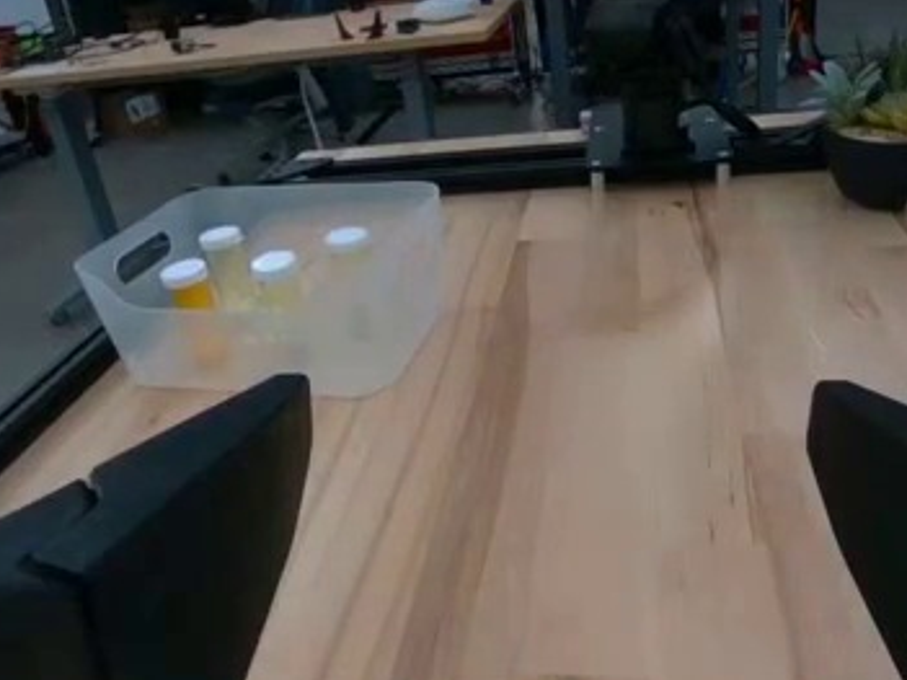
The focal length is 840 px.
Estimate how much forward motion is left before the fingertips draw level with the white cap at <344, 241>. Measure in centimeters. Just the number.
38.8

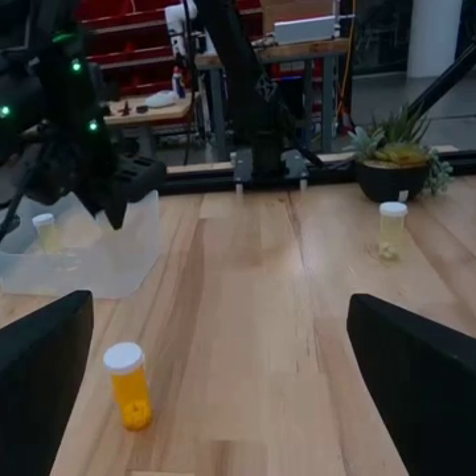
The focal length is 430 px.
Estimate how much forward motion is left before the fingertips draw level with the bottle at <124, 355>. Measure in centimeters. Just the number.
14.7

